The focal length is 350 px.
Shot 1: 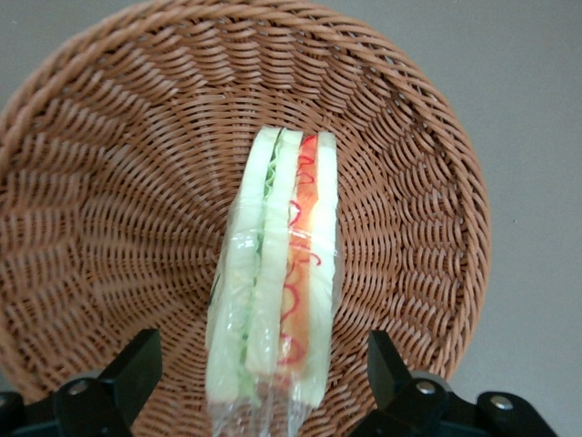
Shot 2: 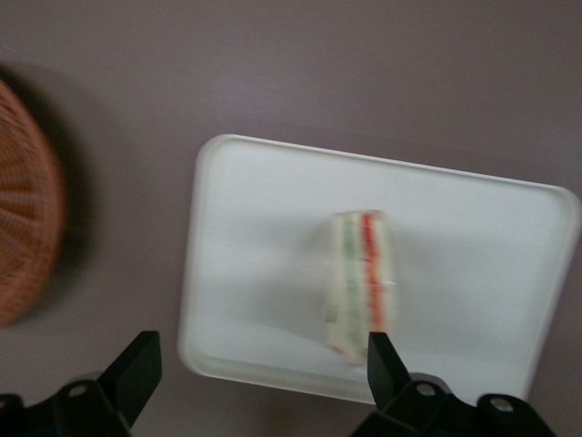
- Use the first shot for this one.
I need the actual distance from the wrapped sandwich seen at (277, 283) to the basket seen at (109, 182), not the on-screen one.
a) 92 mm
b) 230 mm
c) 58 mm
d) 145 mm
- d)
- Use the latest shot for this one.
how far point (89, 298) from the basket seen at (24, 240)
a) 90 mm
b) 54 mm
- a)
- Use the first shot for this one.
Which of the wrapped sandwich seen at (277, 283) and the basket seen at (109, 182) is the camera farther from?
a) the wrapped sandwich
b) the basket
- b)
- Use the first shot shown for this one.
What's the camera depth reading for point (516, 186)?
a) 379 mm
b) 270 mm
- b)
